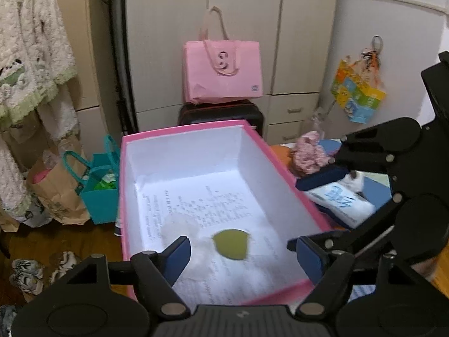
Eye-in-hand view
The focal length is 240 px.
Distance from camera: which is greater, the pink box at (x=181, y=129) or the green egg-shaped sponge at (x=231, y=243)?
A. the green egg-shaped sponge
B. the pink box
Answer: B. the pink box
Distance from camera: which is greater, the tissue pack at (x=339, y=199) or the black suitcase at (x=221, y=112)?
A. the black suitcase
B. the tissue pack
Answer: A. the black suitcase
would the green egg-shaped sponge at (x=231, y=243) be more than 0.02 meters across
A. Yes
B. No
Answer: A. Yes
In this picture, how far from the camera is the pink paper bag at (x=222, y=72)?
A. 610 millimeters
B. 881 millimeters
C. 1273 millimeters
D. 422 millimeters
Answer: B. 881 millimeters
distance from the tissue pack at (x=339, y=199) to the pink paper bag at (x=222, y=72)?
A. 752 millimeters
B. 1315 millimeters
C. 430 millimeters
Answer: A. 752 millimeters
